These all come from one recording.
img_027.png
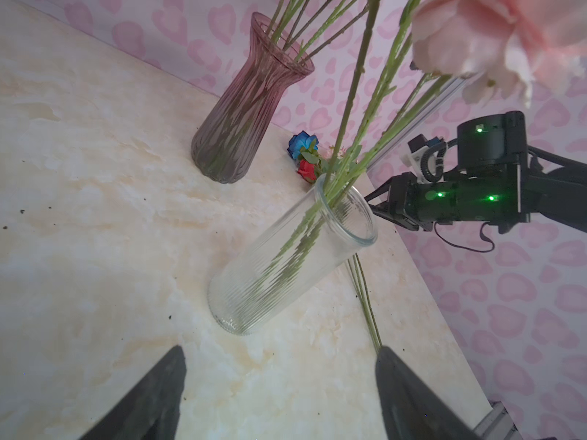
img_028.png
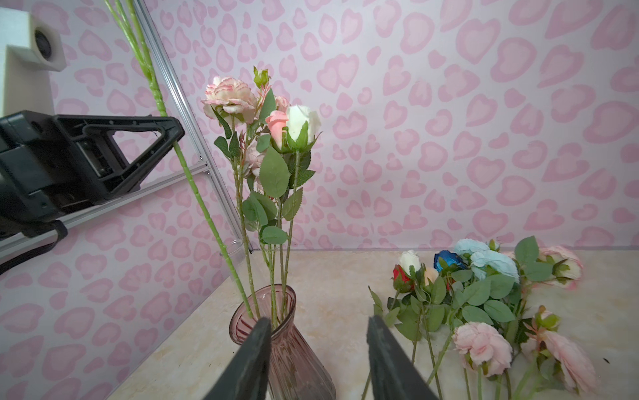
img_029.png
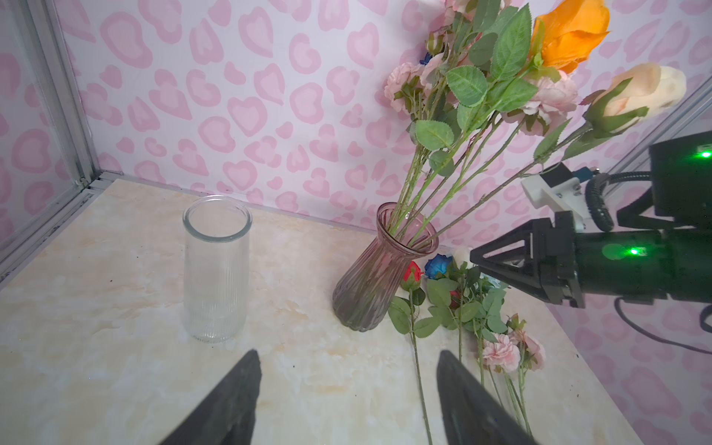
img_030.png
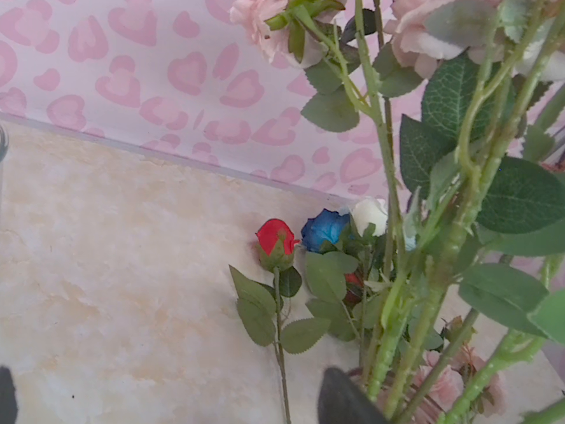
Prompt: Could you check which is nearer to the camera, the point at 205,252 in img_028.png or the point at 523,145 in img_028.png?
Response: the point at 523,145 in img_028.png

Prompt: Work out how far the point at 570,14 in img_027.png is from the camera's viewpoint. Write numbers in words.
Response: eight centimetres

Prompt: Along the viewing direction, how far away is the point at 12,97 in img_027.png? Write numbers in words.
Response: twenty-seven centimetres

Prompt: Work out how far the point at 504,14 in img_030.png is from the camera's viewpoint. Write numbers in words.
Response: eighteen centimetres

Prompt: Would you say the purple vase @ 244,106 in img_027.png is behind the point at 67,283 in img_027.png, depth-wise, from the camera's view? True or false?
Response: true

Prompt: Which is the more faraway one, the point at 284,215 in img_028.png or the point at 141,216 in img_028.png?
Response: the point at 141,216 in img_028.png

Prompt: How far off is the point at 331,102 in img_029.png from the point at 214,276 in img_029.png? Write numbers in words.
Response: thirty-seven centimetres

